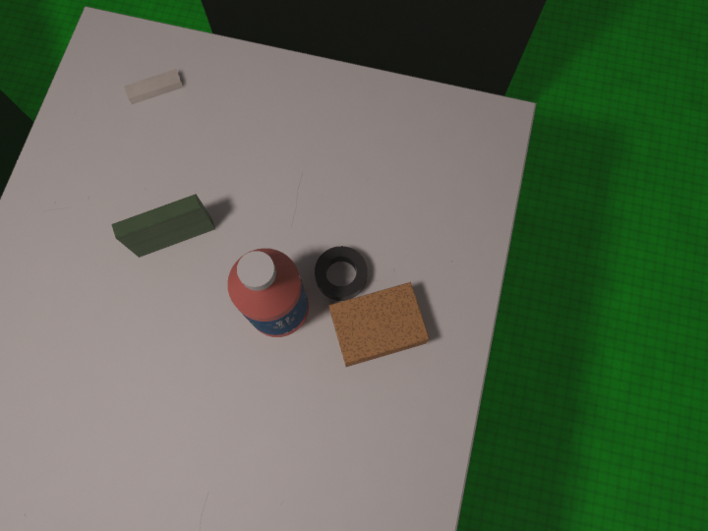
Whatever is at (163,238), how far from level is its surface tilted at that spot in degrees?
Approx. 90 degrees
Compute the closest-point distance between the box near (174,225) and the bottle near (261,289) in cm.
Approx. 8 centimeters
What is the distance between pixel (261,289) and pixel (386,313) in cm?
Approx. 15 centimeters
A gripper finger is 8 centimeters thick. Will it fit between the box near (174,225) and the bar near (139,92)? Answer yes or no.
Yes
